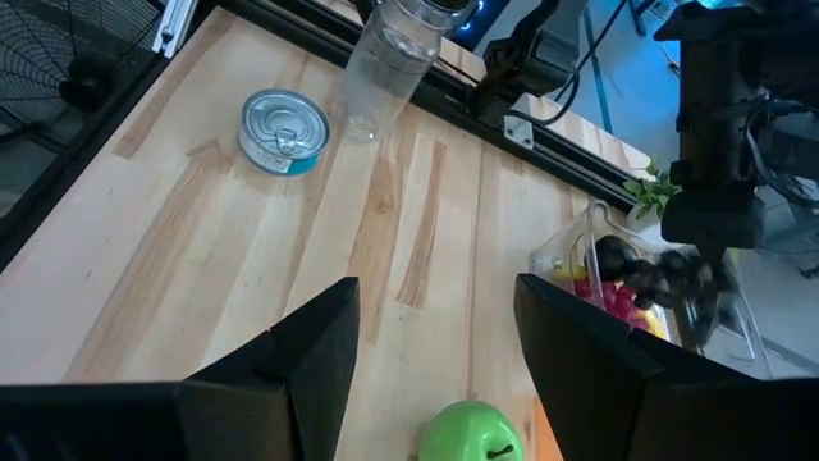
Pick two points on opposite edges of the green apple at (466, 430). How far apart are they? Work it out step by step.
True span ≈ 6.9 cm
Edges: (425, 430), (515, 430)
Span in the image = 515 - 425 = 90 px
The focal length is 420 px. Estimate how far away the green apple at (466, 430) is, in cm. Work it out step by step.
Depth = focal length · true span / span in the image = 420 · 6.9 / 90 = 32.2 cm
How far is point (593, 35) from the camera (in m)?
3.251
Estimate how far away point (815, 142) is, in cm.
30.2
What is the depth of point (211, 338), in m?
0.318
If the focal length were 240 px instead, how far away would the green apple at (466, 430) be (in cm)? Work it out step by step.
Depth = focal length · true span / span in the image = 240 · 6.9 / 90 = 18.4 cm
